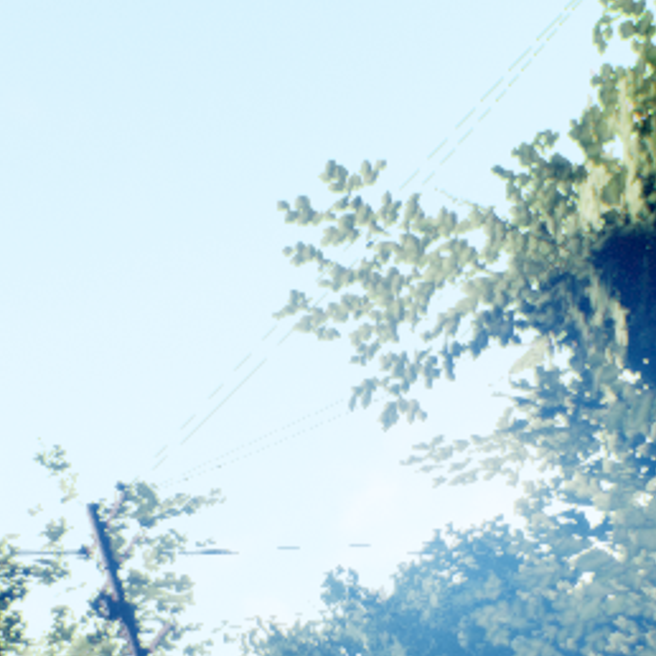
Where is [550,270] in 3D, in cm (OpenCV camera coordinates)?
(80, -18, 302)

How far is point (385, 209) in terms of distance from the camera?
2.81m

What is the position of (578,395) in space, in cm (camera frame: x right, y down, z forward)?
(99, 28, 320)

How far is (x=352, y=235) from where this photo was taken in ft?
9.42

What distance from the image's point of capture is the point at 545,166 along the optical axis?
3634mm

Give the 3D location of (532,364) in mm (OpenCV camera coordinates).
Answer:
(880, 178, 3510)

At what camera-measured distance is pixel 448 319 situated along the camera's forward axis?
3217 millimetres

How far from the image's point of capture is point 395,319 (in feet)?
11.0

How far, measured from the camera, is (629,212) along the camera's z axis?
287cm

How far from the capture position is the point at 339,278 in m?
3.00

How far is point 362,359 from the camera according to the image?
133 inches

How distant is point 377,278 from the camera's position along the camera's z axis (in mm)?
3495
